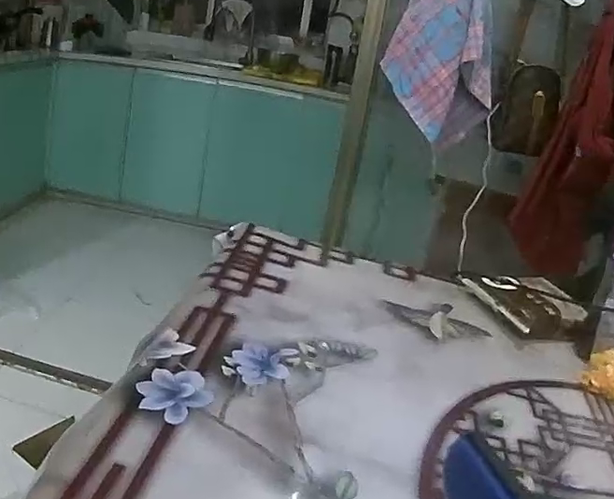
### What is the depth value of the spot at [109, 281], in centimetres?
Roughly 210.7 centimetres.

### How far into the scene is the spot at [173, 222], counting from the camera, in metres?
Roughly 2.783 metres.

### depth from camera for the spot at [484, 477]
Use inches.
Roughly 3.9 inches.

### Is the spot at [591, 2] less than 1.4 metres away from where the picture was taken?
Yes.

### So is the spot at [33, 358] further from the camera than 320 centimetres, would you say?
No.

